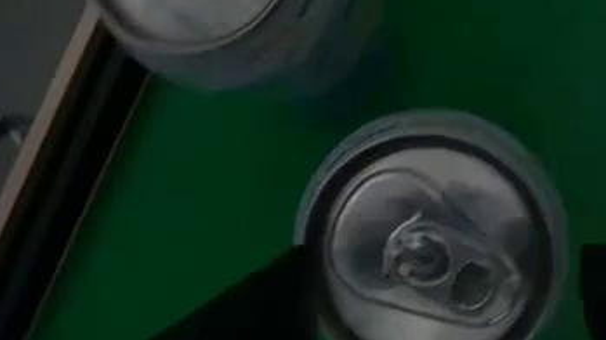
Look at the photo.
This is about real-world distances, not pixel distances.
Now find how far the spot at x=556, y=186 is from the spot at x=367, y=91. 8.9 cm
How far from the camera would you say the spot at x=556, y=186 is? 21.9 cm
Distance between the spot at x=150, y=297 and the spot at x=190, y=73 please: 16.3 cm
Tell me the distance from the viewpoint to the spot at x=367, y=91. 24.1 cm
